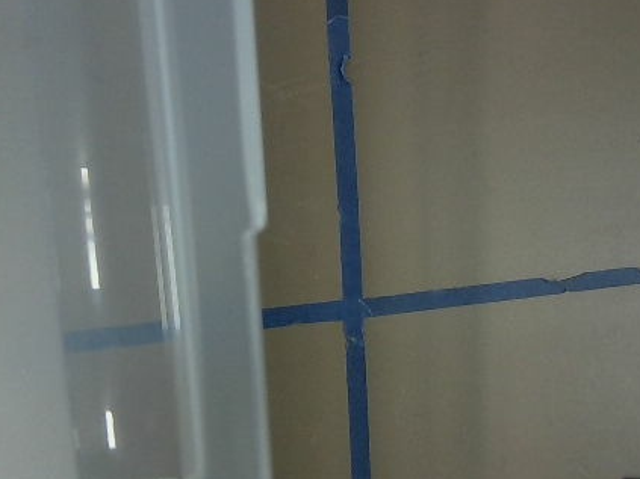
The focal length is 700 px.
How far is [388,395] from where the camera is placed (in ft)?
1.163

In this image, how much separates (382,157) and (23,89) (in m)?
0.158

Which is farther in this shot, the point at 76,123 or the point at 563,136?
the point at 563,136

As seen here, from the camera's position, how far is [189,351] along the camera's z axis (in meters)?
0.329

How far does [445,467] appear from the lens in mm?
369

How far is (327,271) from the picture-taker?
33.7cm

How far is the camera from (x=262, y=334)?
33.5 centimetres

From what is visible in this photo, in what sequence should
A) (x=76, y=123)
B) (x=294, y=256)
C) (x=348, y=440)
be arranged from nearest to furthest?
(x=76, y=123)
(x=294, y=256)
(x=348, y=440)

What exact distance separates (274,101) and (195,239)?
7.2 cm

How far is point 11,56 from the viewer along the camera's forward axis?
0.293m

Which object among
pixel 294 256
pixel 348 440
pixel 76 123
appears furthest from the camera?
pixel 348 440

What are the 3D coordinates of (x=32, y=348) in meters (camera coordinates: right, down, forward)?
(-0.126, 0.048, 0.314)

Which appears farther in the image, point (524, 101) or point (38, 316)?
point (524, 101)

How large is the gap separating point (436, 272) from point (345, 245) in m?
0.049

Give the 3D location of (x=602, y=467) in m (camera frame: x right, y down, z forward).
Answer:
(0.160, 0.129, 0.391)

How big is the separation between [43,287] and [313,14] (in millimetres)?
169

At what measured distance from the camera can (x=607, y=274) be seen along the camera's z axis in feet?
1.212

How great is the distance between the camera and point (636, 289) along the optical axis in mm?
375

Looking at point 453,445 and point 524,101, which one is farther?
point 453,445

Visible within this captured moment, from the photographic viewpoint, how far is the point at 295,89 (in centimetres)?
31.9

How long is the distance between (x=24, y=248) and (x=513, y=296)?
0.767 feet

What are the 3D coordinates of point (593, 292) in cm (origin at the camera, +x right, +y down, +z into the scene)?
(14.6, 2.8, 37.0)

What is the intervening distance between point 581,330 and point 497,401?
6.0 centimetres
